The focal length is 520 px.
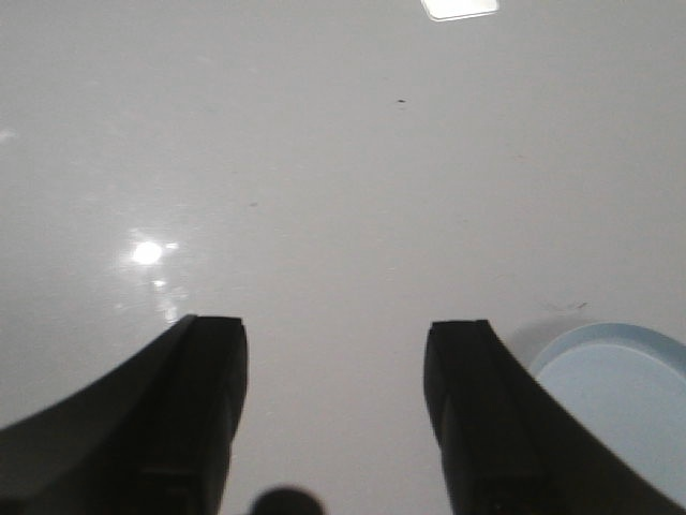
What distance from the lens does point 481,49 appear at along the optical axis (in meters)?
0.492

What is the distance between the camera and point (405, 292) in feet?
1.269

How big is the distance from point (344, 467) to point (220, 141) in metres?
0.254

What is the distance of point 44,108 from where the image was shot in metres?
0.404

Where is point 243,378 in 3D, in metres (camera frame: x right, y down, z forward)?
(-0.022, 0.031, 0.115)

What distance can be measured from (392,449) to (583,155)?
297mm

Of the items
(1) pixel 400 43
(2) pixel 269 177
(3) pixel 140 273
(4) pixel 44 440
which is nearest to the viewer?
(4) pixel 44 440

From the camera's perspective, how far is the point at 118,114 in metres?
0.411

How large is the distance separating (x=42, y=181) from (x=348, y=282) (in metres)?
0.232

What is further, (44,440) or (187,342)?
(187,342)

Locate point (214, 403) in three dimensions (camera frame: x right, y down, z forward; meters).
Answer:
(-0.022, 0.028, 0.088)

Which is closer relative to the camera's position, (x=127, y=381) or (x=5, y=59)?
(x=127, y=381)

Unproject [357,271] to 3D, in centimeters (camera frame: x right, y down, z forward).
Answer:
(1.0, 2.8, 38.8)

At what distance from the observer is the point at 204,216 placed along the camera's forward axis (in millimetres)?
388

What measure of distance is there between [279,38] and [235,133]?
10.6cm

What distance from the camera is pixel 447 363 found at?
98 mm

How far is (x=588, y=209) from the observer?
1.438ft

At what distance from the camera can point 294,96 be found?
0.442 m

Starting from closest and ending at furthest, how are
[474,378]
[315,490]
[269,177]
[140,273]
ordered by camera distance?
[474,378], [315,490], [140,273], [269,177]

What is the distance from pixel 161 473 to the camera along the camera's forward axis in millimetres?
76

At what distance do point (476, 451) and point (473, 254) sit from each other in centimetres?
33.9

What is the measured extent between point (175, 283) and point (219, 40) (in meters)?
0.219

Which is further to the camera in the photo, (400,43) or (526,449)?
(400,43)
